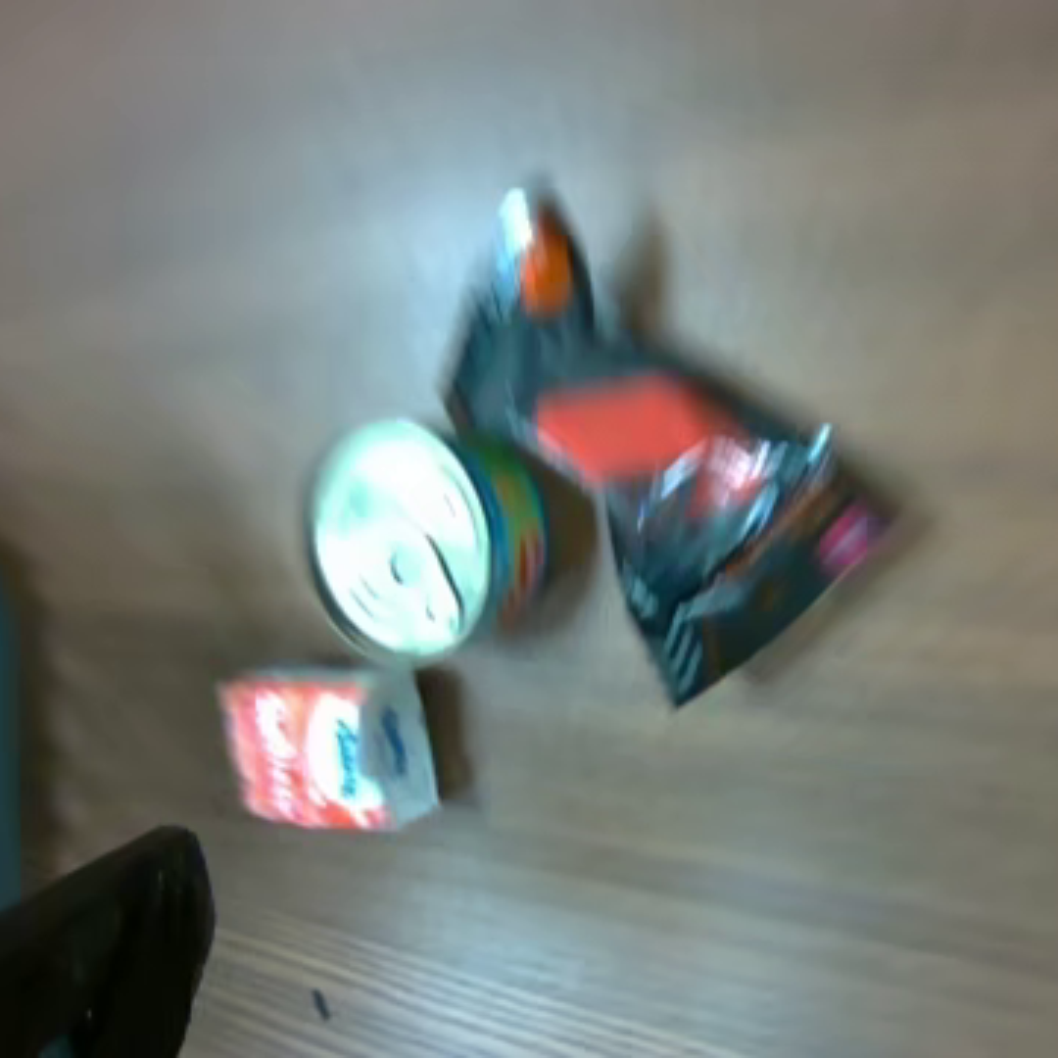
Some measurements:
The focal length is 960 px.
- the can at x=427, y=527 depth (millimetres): 284
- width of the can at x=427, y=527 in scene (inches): 3.0
